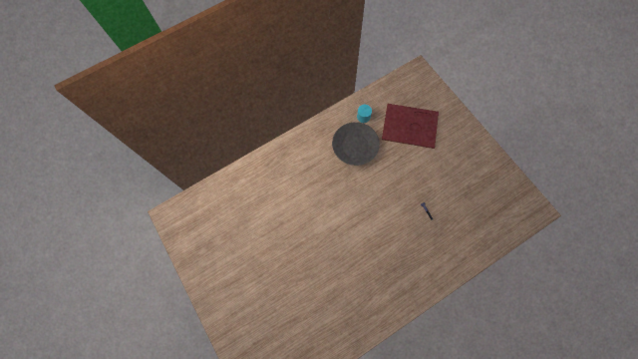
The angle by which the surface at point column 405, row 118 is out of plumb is 90 degrees.
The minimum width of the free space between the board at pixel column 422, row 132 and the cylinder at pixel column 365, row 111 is 4.6 cm.
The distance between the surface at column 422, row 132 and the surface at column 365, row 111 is 19.3 cm.
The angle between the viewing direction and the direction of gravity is 19 degrees.
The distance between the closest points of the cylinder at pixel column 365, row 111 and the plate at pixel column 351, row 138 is 1.2 cm.
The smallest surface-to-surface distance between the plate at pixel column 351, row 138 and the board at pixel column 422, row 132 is 1.8 cm.
